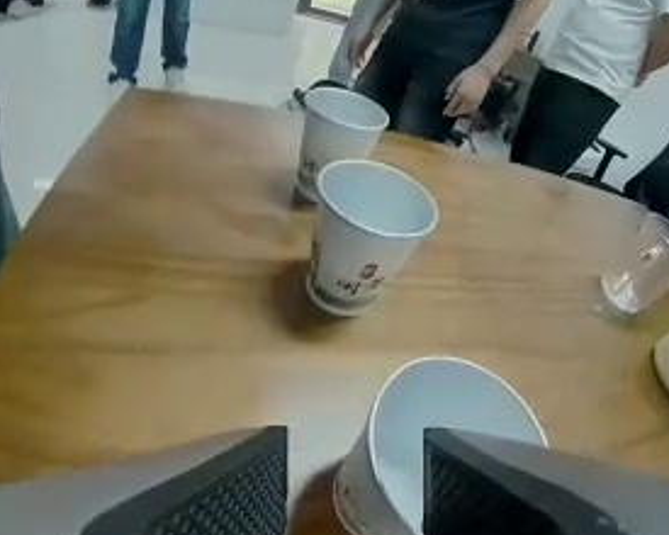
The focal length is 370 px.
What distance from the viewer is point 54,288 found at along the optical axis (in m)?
0.199

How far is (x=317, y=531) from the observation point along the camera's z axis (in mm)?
156

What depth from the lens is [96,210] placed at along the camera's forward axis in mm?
248

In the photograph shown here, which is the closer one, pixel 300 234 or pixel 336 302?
pixel 336 302

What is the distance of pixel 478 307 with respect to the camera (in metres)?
0.289

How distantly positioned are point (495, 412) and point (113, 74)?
7.767 feet

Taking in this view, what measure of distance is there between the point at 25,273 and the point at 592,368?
43.8cm

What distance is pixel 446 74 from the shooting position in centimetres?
85.6

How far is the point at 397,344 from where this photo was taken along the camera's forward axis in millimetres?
244

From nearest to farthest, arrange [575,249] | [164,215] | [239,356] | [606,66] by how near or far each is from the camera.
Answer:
[239,356]
[164,215]
[575,249]
[606,66]

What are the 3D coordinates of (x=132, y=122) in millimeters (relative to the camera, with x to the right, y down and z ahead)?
(-209, -146, 335)

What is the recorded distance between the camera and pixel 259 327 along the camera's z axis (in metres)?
0.225

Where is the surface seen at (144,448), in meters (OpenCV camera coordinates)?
(-0.093, 0.090, 0.161)

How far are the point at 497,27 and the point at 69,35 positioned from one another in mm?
2979

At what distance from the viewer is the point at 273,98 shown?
206.7cm

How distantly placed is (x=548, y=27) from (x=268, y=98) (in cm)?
237.0

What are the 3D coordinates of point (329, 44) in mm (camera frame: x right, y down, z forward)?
(-61, -2163, 3203)

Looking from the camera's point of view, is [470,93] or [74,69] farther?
[74,69]

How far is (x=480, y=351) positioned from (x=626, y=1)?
1358 millimetres

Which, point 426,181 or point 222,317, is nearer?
point 222,317

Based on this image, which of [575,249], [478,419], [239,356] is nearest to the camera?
[478,419]

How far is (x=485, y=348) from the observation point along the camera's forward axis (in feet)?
0.855

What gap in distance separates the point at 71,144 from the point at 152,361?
166.4 centimetres
